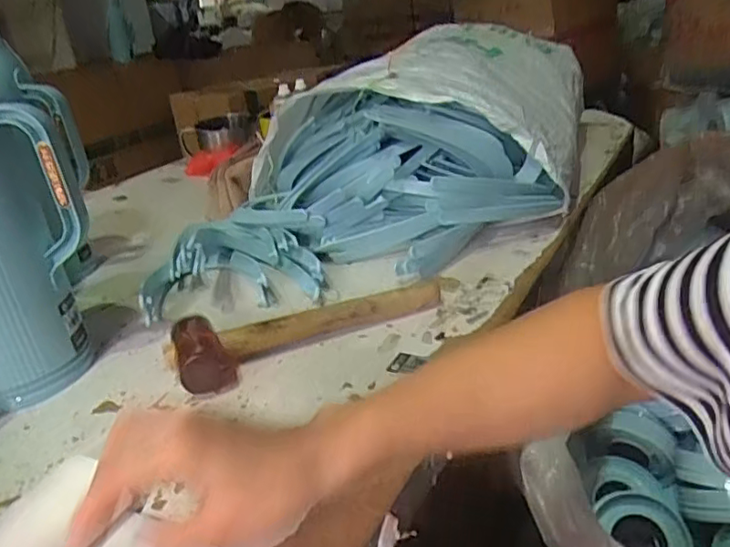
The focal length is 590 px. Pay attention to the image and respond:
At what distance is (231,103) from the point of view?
2.126 meters

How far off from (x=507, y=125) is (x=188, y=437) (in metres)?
0.619

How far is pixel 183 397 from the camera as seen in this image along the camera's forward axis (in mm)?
535

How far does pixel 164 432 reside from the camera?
303 millimetres

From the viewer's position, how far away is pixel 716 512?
2.530 feet

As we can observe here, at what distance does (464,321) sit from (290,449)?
32.4cm

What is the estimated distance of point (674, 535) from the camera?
79.0 centimetres

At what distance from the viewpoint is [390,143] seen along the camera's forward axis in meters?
0.857

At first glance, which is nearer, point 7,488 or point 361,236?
point 7,488

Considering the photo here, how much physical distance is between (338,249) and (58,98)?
396 millimetres

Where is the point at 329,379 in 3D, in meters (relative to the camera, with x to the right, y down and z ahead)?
(-0.032, 0.097, 0.538)

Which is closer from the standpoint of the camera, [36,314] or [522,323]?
[522,323]

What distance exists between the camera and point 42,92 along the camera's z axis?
0.714 metres

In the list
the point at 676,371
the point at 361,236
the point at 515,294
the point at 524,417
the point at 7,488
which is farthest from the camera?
the point at 361,236

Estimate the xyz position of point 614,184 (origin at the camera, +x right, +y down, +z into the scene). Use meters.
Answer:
(0.388, -0.138, 0.914)

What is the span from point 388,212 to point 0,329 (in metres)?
0.466

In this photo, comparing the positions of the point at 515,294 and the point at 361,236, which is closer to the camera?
the point at 515,294

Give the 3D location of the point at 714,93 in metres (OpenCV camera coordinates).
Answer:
(0.988, -0.510, 1.664)

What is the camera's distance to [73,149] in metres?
0.768

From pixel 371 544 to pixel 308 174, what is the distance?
0.643 m

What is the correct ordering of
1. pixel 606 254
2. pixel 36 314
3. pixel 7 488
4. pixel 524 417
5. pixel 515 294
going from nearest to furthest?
pixel 524 417, pixel 7 488, pixel 36 314, pixel 515 294, pixel 606 254

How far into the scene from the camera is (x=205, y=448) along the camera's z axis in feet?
0.992

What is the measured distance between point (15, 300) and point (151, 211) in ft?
2.024
